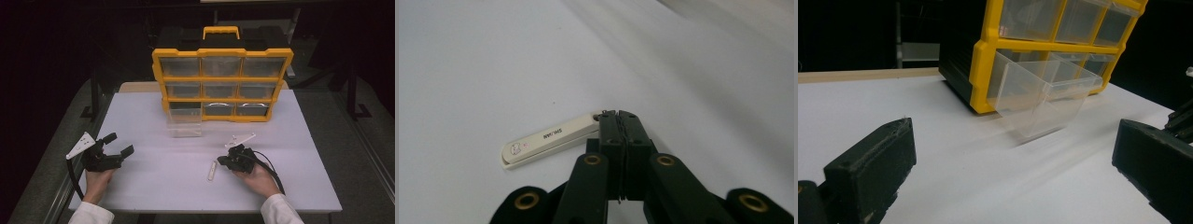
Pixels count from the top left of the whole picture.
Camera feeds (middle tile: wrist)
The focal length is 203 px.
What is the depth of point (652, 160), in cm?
6.9
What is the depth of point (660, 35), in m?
0.16
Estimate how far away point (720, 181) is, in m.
0.11
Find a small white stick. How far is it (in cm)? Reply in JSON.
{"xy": [549, 140], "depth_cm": 12.7}
